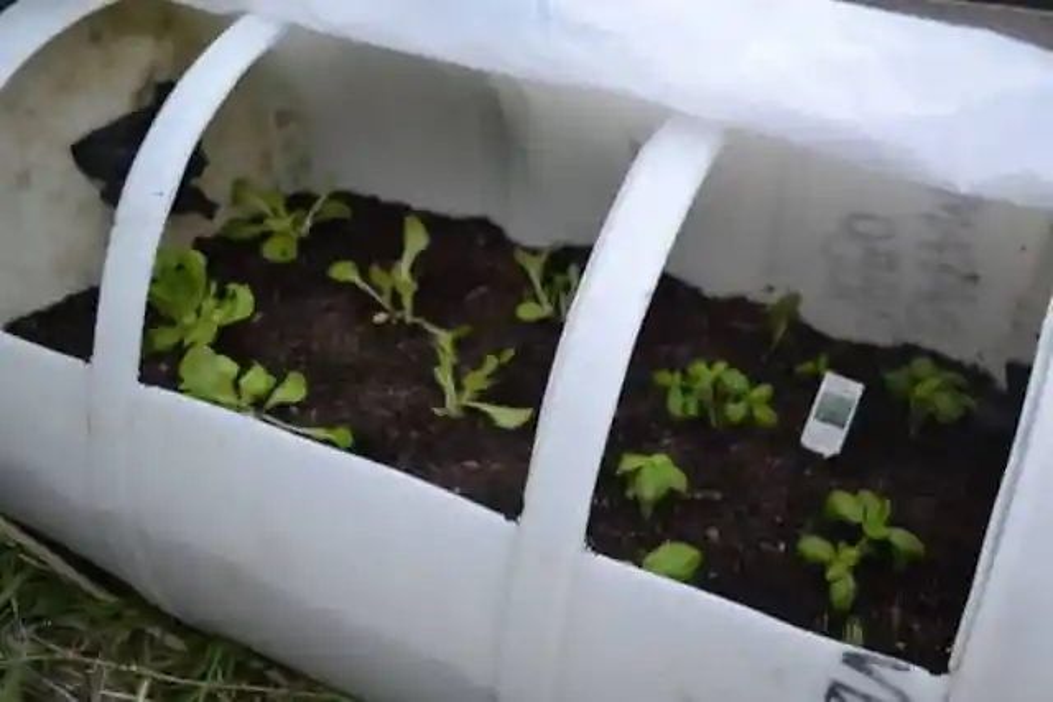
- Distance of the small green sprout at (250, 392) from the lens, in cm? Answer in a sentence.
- The camera is separated from the small green sprout at (250, 392) by 185.0 cm.
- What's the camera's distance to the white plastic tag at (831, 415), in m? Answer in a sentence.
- The camera is separated from the white plastic tag at (831, 415) by 1.841 m.
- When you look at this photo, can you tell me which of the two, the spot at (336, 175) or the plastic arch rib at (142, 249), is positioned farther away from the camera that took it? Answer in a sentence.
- Comparing how far the spot at (336, 175) and the plastic arch rib at (142, 249) are from the camera, the farther is the spot at (336, 175).
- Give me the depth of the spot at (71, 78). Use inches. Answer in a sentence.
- The spot at (71, 78) sits 78.6 in from the camera.
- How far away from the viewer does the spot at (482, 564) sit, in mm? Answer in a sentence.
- The spot at (482, 564) appears at a camera distance of 1651 mm.
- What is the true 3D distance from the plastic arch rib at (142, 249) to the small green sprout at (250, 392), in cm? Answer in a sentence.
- The direct distance between the plastic arch rib at (142, 249) and the small green sprout at (250, 392) works out to 16.1 cm.
